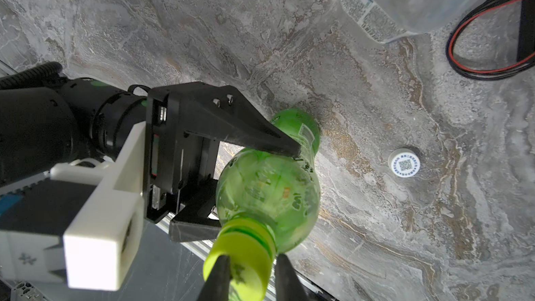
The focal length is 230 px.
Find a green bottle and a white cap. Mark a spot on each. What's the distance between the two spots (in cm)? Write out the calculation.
Green bottle: at (268, 187), depth ~ 13.5 cm
White cap: at (404, 163), depth ~ 26.4 cm
Offset across the image ~ 16.5 cm
Depth offset = 26.4 - 13.5 = 12.9 cm
Total distance = sqrt(offset across the image**2 + depth offset**2) = sqrt(16.5**2 + 12.9**2) = 20.9 cm
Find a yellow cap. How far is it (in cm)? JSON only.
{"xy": [245, 241], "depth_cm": 10.3}
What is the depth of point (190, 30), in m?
0.31
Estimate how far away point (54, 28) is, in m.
0.37
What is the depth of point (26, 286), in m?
0.59
